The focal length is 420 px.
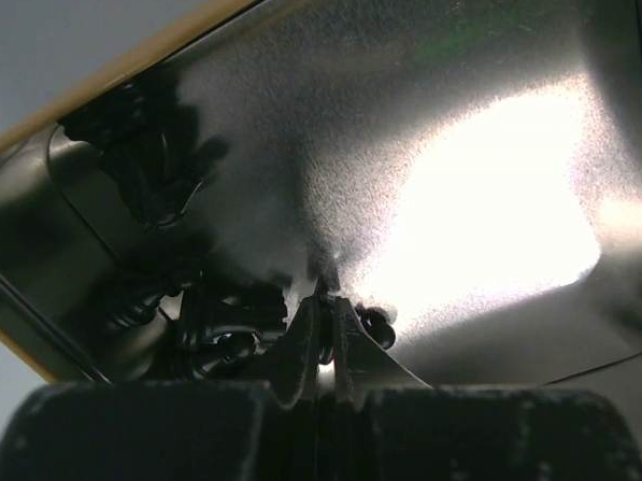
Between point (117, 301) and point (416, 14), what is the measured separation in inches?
5.05

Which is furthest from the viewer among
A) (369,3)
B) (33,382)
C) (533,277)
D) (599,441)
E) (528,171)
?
(33,382)

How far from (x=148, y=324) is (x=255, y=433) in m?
0.134

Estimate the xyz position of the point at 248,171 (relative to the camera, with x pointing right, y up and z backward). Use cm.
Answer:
(-2.4, 2.3, -13.9)

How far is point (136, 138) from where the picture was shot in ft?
0.376

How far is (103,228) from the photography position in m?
0.150

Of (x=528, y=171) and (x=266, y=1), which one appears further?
(x=528, y=171)

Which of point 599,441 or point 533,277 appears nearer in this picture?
point 599,441

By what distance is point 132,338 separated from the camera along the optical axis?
0.488ft

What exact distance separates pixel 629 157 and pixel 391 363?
107 millimetres

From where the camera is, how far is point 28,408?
34 mm

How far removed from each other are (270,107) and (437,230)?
0.070 meters

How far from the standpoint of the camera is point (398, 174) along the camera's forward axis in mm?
137

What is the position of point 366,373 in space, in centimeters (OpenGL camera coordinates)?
(0.9, -2.6, -8.1)

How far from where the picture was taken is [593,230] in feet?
0.471

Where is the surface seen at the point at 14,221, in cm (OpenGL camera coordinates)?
(-8.8, 0.6, -12.2)

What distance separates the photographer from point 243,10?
0.115 meters

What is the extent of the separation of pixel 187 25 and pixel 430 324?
136 mm

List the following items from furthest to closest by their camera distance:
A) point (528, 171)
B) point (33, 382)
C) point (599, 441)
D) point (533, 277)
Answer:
point (33, 382) → point (533, 277) → point (528, 171) → point (599, 441)

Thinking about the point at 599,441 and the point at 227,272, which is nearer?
the point at 599,441

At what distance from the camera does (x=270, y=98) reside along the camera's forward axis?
127 millimetres

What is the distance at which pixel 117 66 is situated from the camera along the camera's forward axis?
77 millimetres

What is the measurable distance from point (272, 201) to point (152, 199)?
0.126 ft
